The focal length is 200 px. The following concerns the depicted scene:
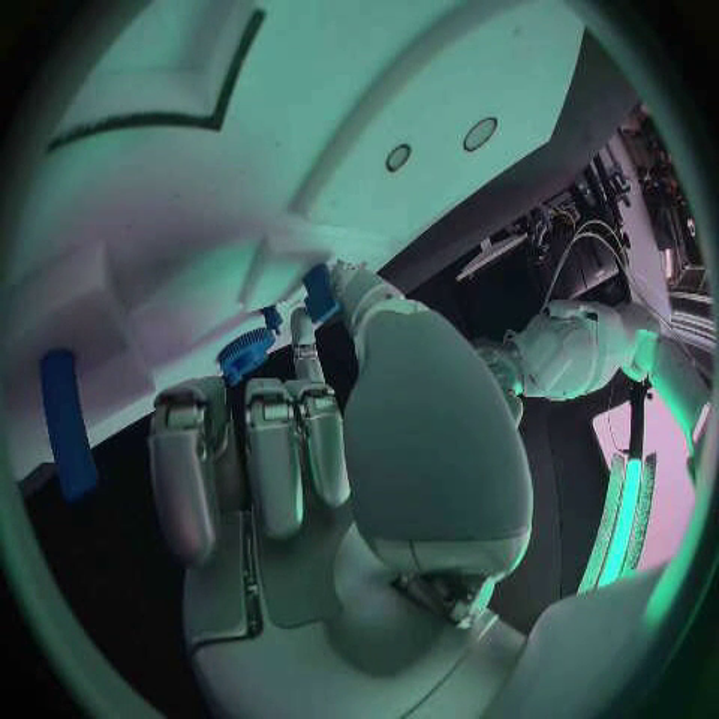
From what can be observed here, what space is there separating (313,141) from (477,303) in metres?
2.426

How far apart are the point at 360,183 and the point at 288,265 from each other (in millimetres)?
52

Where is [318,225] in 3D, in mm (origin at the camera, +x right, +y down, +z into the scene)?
(-19, -55, 94)

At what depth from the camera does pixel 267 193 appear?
0.061m

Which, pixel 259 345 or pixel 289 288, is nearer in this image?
pixel 289 288

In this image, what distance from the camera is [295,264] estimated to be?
0.351ft

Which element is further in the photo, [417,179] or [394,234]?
[394,234]

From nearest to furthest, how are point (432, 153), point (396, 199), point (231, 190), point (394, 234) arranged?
point (231, 190), point (432, 153), point (396, 199), point (394, 234)

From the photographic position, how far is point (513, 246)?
0.958m

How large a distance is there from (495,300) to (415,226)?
2267 mm

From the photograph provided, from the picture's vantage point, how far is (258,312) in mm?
146

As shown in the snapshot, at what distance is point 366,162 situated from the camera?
6.3cm

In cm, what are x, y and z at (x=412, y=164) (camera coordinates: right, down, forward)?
(2.7, -7.3, 7.5)

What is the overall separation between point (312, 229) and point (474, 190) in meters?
0.150

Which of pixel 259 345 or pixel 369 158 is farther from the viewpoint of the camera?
pixel 259 345

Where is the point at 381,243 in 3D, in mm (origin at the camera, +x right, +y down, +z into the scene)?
(21, -75, 151)

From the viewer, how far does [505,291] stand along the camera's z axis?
1728 millimetres

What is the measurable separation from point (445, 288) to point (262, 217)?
2191 mm

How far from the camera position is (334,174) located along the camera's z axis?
0.062 metres

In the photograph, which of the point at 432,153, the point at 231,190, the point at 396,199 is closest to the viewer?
the point at 231,190

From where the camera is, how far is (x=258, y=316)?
0.153 m

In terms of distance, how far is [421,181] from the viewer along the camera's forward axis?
9.3cm

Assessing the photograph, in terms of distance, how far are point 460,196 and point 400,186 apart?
0.297ft
